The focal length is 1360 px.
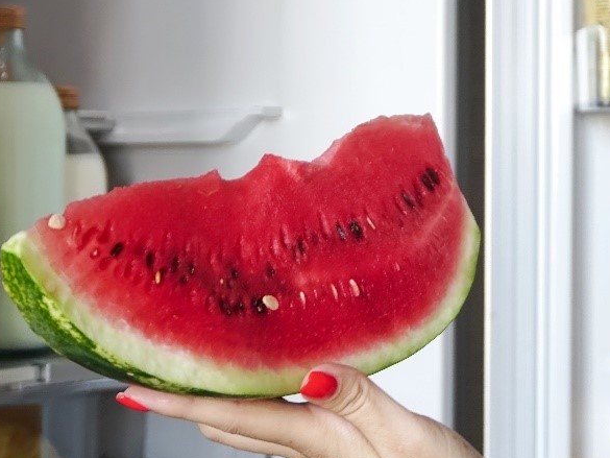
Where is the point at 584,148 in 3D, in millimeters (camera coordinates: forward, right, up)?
(1414, 291, 84)

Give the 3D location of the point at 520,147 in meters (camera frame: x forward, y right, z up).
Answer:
(1.38, 0.22, 0.08)

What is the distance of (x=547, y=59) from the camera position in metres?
1.35

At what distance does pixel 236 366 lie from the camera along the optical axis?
2.78ft

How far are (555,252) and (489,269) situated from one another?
0.07 m

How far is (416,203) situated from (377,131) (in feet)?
0.19

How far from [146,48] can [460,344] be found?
486mm

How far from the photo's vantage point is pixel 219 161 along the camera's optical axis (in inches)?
58.7

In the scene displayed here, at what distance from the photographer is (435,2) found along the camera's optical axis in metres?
1.35

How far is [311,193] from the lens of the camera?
93cm

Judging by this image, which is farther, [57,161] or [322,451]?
[57,161]

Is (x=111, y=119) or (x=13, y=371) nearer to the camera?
(x=13, y=371)

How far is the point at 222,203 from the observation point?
90 cm

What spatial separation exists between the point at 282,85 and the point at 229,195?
1.87 feet

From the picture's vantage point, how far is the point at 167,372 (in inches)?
32.5

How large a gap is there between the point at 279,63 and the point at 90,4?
0.26m

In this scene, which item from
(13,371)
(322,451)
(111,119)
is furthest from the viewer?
(111,119)

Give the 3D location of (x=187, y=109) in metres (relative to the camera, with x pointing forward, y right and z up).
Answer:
(1.50, -0.13, 0.13)

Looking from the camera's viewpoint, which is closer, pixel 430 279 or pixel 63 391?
pixel 430 279

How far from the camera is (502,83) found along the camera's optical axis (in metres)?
1.38

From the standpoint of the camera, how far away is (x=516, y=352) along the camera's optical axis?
141 centimetres

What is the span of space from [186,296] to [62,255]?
0.09 m

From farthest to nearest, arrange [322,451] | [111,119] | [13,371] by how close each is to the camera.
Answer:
1. [111,119]
2. [13,371]
3. [322,451]
